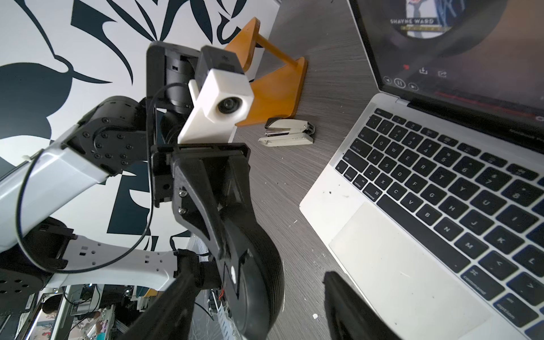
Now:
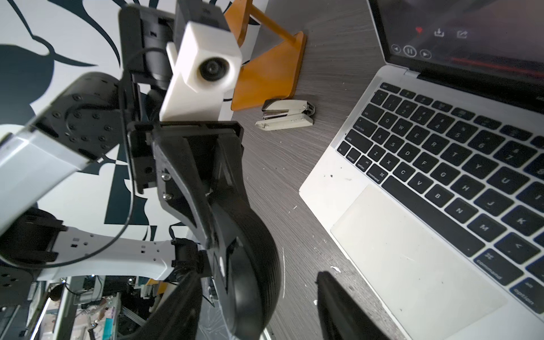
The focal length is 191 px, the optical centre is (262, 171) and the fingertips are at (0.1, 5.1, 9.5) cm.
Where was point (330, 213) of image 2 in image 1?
[329, 228]
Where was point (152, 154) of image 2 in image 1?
[171, 173]
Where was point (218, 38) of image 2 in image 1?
[235, 81]
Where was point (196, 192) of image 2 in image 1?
[210, 208]
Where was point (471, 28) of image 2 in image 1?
[449, 70]
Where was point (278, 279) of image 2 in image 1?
[281, 288]
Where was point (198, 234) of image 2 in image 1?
[210, 246]
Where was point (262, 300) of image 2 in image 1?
[270, 305]
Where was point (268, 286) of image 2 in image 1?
[275, 293]
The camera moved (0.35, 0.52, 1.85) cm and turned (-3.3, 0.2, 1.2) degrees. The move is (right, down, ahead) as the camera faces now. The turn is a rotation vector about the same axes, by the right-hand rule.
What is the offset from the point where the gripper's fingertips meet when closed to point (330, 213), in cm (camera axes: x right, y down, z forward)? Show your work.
Match in image 1: (329, 228)
Lens distortion: small
Without the rotation = (329, 228) rotated by (3.3, -0.2, -1.2) degrees = (328, 215)
Parallax in x = 328 - 330 = -2 px, too small to triangulate
Estimated depth: about 28.5 cm
Right of the camera: about 10.2 cm
Down from the camera: about 5.8 cm
Offset = (right, down, depth) - fingertips = (10.2, 5.8, 28.5) - (0.1, 5.1, 9.5) = (10.1, 0.7, 19.0) cm
Between the fingers? no
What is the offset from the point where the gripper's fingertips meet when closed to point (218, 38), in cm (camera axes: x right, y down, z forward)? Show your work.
Match in image 1: (235, 81)
Lens distortion: small, but non-square pixels can throw off triangulation
Estimated depth: about 11.0 cm
Right of the camera: about -2.5 cm
Down from the camera: about -7.2 cm
Offset = (right, down, depth) - fingertips = (-2.5, -7.2, 11.0) - (0.1, 5.1, 9.5) = (-2.6, -12.3, 1.5) cm
Between the fingers? no
